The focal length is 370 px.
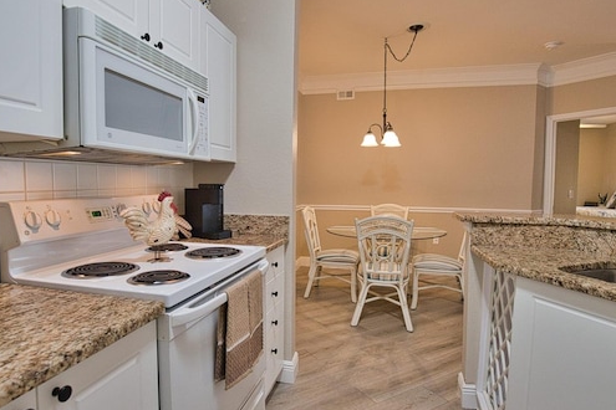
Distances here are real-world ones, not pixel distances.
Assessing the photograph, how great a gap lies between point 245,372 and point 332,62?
3.82m

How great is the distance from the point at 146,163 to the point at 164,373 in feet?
3.79

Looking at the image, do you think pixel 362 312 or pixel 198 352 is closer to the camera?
pixel 198 352

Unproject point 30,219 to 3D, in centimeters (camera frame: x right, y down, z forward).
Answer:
(-93, 5, 118)

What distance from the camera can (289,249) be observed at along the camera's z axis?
7.36 feet

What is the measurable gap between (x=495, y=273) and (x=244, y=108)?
1.67m

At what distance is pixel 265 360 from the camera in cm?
183

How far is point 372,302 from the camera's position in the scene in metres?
3.72

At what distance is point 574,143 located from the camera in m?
5.28

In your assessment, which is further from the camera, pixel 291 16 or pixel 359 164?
pixel 359 164

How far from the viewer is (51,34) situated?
1022mm

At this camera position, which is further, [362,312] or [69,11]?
[362,312]

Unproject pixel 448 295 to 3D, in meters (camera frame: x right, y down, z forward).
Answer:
(1.50, 0.97, 4.05)

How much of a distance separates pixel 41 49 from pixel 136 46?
352 millimetres

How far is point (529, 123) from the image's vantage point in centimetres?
454

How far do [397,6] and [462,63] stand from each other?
1808 mm

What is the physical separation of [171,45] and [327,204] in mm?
3723

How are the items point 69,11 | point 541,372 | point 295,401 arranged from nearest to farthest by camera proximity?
point 69,11 < point 541,372 < point 295,401

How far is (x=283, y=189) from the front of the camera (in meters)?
2.19

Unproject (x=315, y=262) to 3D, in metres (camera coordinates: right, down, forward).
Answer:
(0.07, 0.58, 3.71)

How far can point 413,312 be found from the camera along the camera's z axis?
349 centimetres

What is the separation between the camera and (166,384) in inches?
41.7

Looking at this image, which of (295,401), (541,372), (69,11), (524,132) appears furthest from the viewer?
(524,132)
